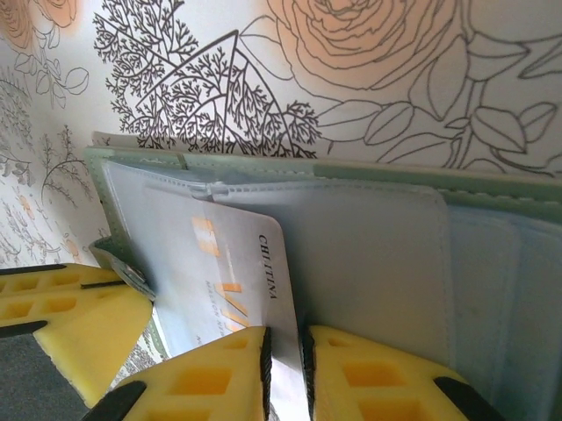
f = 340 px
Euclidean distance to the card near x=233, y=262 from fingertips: 1 inch
